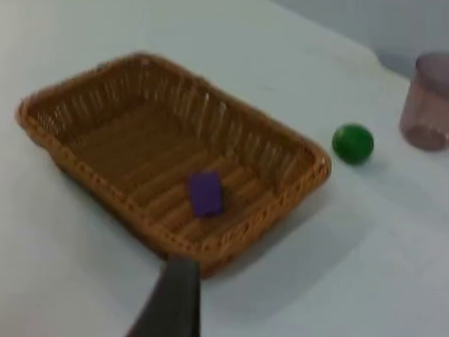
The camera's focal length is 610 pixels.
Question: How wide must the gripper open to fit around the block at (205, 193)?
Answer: Approximately 3.2 cm.

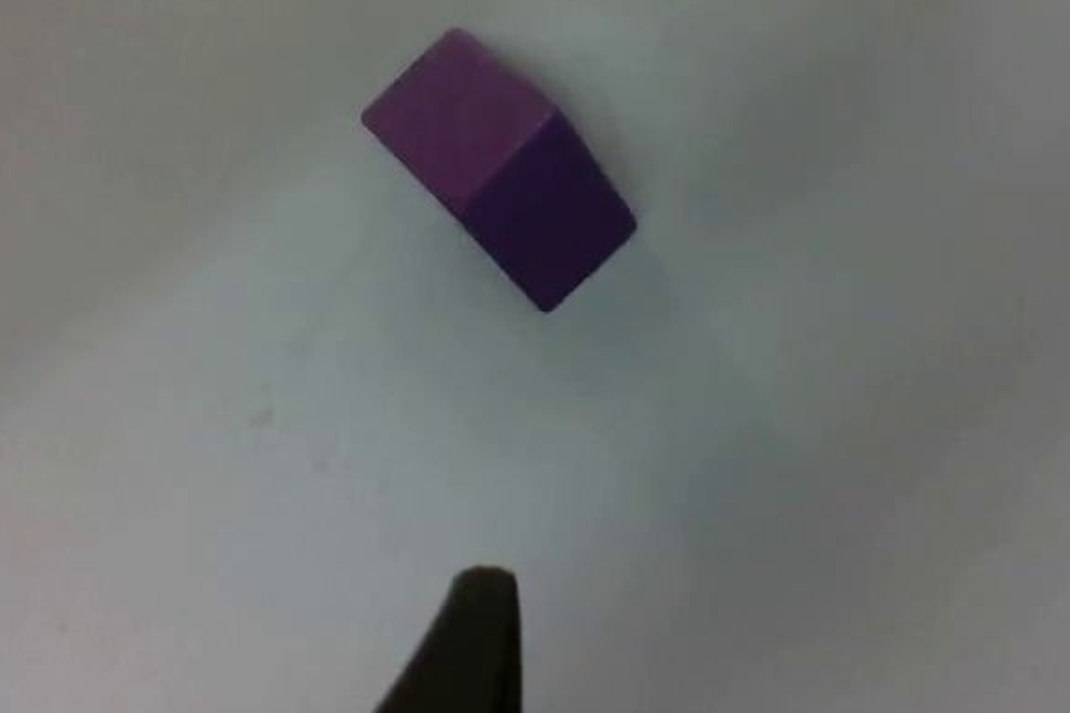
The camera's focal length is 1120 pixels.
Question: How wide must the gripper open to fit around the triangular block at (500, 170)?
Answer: Approximately 2.8 cm.

